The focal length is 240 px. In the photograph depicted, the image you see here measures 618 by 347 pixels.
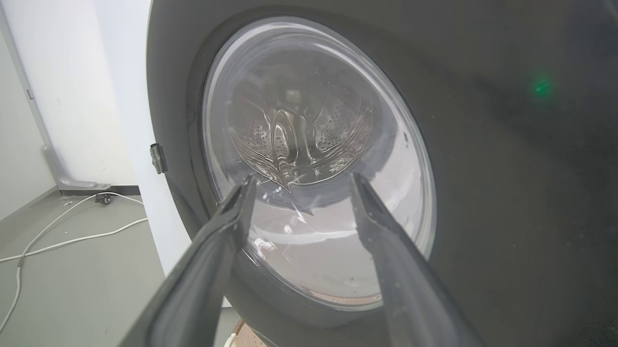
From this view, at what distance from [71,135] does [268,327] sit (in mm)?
1144

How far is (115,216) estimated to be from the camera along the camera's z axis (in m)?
0.944

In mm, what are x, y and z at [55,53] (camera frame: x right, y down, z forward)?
(-895, -407, 791)

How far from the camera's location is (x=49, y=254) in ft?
2.460

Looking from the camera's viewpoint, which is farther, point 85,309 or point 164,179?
point 85,309

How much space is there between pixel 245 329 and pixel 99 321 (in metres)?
0.428

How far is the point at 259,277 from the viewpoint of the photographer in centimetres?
33.9

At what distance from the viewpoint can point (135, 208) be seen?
3.261 ft

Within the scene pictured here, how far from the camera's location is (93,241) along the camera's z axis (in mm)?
812

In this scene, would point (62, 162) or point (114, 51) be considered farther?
point (62, 162)

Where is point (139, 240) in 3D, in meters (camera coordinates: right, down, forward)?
(-0.595, 0.261, 0.831)

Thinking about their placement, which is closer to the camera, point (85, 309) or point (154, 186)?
point (154, 186)

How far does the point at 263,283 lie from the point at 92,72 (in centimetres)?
101.0

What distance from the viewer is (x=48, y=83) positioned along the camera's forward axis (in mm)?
834

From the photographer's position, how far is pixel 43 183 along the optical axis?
0.935 m

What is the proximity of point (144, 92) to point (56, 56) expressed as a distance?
82.9 cm

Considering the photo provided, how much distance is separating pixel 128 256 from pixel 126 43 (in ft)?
2.375

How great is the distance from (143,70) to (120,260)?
0.701 meters

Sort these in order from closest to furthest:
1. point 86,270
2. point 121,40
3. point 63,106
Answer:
1. point 121,40
2. point 86,270
3. point 63,106

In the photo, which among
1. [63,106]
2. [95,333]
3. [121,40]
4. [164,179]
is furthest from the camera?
[63,106]

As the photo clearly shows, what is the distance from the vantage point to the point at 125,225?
0.898m

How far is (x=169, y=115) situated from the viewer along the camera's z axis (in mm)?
335

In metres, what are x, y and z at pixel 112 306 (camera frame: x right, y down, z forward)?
(-0.518, 0.371, 0.607)
